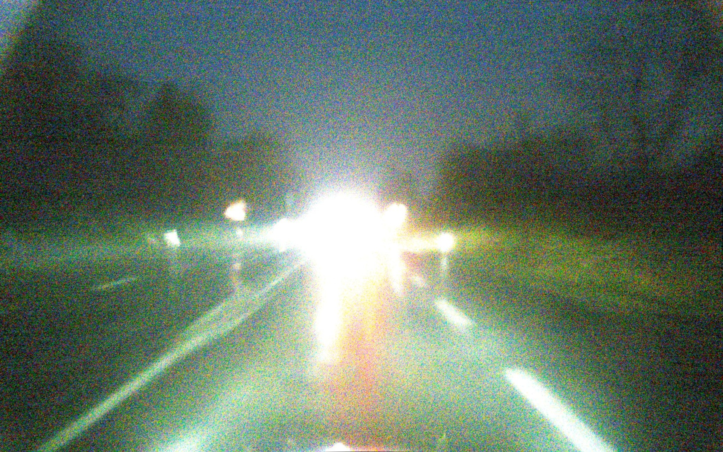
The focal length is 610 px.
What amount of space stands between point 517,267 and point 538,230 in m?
9.38

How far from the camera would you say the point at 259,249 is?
5447 centimetres

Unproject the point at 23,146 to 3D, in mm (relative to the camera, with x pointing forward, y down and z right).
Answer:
(27109, -3225, -15346)

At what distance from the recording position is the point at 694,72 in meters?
18.5

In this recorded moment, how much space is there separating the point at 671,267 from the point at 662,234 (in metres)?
4.61

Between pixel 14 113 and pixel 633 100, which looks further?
pixel 14 113

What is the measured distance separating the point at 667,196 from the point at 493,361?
58.1 ft

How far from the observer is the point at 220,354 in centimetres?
704

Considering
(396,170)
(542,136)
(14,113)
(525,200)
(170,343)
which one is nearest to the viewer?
(170,343)

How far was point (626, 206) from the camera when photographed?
958 inches

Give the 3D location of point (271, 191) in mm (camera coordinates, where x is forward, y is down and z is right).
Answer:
(54583, -2651, -8616)

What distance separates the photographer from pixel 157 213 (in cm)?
4472

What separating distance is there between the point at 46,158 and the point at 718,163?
96.5 feet

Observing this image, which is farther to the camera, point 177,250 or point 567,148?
point 177,250

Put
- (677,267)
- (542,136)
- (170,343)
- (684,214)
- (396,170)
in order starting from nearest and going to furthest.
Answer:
1. (170,343)
2. (677,267)
3. (684,214)
4. (542,136)
5. (396,170)

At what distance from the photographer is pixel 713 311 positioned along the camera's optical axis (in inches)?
525

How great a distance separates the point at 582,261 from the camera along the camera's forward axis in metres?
23.2

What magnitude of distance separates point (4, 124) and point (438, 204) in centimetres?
3399

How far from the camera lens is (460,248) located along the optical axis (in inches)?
1372

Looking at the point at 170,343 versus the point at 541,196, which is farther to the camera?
the point at 541,196

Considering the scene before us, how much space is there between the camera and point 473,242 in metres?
39.8

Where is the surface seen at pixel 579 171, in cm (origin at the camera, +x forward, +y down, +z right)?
(3015, -240, 1052)

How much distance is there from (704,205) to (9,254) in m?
24.6
